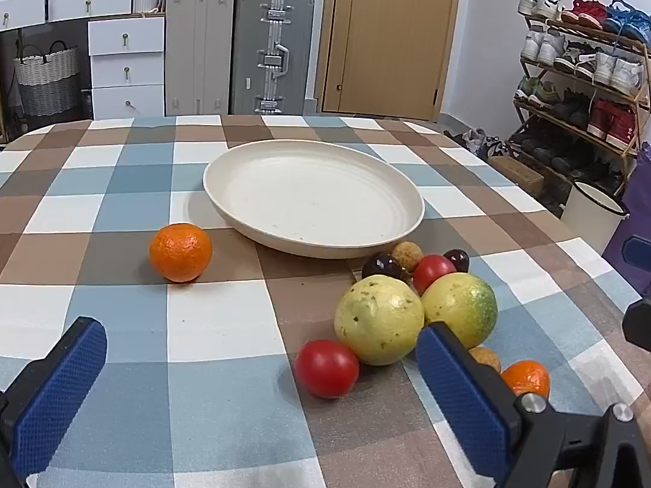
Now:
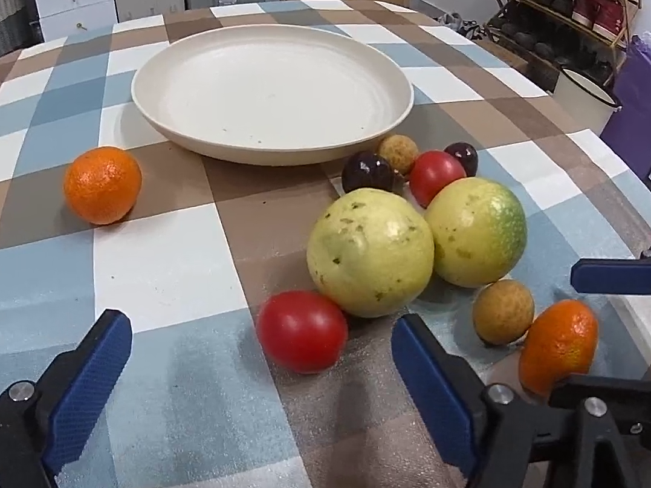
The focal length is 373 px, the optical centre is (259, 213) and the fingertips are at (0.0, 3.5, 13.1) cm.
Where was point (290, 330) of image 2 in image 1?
[318, 365]
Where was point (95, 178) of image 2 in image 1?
[181, 245]
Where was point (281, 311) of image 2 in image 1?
[313, 351]
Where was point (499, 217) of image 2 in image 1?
[474, 300]
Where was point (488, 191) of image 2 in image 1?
[468, 282]
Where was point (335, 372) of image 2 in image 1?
[347, 403]
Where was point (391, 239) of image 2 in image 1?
[394, 306]
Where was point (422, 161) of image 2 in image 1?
[424, 262]
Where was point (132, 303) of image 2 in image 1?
[196, 340]
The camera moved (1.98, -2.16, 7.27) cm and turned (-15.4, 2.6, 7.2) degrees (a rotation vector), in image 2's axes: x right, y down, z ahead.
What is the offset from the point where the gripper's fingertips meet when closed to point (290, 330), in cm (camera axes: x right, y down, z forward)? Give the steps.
Same point in image 1: (318, 365)
Lens distortion: too large to triangulate
Depth ≈ 14.1 cm
Right of the camera ≈ 1.2 cm
Down from the camera ≈ 4.6 cm
Offset = (right, down, depth) - fingertips = (1.2, 4.6, 14.1) - (0.0, 3.5, 13.1) = (1.2, 1.1, 1.0) cm
Between the fingers? maybe
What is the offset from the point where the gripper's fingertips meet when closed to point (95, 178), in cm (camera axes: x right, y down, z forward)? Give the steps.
Same point in image 1: (181, 245)
Lens distortion: too large to triangulate
Depth ≈ 19.5 cm
Right of the camera ≈ -9.3 cm
Down from the camera ≈ -2.0 cm
Offset = (right, down, depth) - fingertips = (-9.3, -2.0, 19.5) - (0.0, 3.5, 13.1) = (-9.3, -5.5, 6.4) cm
Between the fingers? no
